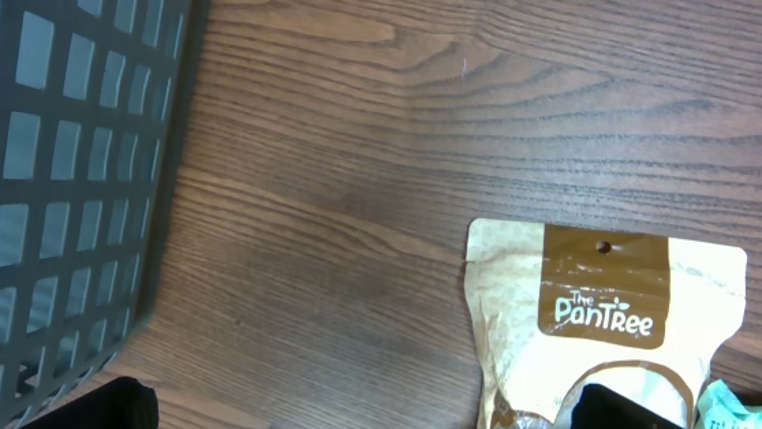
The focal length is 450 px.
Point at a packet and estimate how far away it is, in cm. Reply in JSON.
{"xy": [608, 308], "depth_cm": 24.6}
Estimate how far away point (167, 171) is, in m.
0.307
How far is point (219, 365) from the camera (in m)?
0.327
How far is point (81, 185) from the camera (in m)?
0.209
